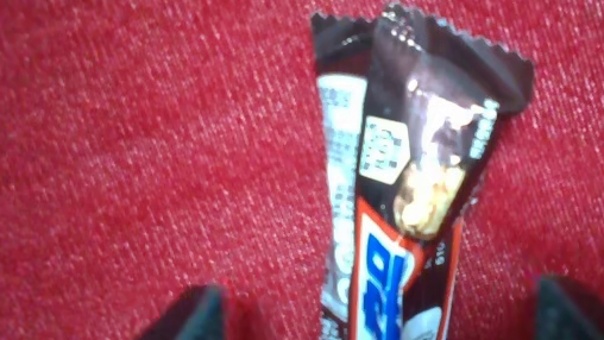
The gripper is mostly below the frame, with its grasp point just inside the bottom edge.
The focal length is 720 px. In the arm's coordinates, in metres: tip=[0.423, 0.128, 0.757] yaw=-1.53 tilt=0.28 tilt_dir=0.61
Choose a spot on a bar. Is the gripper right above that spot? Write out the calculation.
Bar: at (406, 256)
Going straight down, the gripper lands at: (368, 327)
Offset right in the image ≈ 0.007 m
Offset up in the image ≈ 0.015 m
Image right, in the arm's axes = (cos(yaw), sin(yaw)) = (cos(-1.53), sin(-1.53)) = (0.041, -0.999)
Image up, in the arm's axes = (-sin(yaw), cos(yaw)) = (0.999, 0.041)
Move = offset right × image right + offset up × image up = 0.007 × (0.041, -0.999) + 0.015 × (0.999, 0.041) = (0.015, -0.006) m
New position = tip + move = (0.423, 0.128) + (0.015, -0.006) = (0.438, 0.122) m
Length of the move = √(0.015² + (-0.006)²) = 0.016 m
Lined up (within 0.02 m)? 0.016 < 0.02, so yes
